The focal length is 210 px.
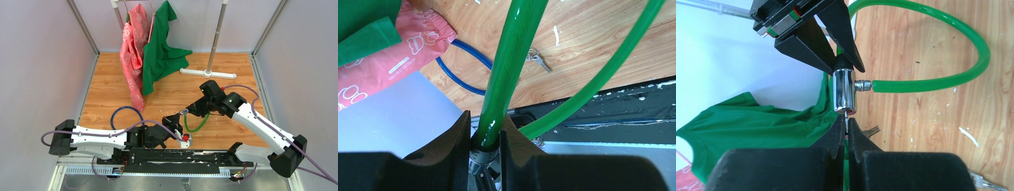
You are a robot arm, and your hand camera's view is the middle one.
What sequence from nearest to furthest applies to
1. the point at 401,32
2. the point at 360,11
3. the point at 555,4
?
the point at 555,4, the point at 360,11, the point at 401,32

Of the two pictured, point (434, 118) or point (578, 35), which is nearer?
point (578, 35)

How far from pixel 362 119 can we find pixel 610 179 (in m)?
0.795

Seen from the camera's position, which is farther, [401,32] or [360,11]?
[401,32]

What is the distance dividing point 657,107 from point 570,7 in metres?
0.181

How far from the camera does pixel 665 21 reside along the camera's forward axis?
21.6 cm

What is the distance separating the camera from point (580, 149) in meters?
0.499

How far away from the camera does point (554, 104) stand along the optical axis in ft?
1.412

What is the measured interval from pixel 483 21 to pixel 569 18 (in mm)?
153

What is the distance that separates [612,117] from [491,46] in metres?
0.246

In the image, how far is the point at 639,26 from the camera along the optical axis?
199 millimetres

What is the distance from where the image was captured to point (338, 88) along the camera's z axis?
12.68 inches

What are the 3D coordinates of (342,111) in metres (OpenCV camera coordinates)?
(-0.514, 0.052, 0.638)

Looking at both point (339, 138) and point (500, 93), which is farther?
point (339, 138)

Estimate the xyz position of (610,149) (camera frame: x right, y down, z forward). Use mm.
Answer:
(204, 106, 432)

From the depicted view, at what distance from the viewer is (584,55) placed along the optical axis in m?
0.301

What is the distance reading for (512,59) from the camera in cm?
9.9

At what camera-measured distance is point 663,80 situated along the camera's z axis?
269 millimetres

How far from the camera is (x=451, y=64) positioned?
551mm

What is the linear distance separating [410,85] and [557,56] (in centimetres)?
59.8

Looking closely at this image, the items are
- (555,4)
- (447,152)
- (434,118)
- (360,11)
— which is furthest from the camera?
(434,118)

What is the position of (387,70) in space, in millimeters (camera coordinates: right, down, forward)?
(-207, -43, 357)

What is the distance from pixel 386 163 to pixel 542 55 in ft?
1.088
